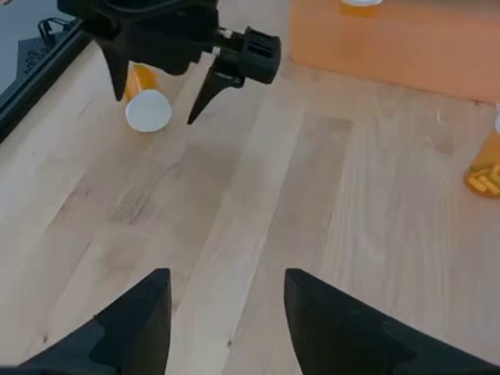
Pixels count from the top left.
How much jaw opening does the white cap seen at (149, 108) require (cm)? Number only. 5
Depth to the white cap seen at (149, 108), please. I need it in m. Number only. 0.40
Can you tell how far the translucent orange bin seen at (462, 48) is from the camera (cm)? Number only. 36
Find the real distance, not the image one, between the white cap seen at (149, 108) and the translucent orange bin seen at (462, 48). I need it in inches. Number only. 12
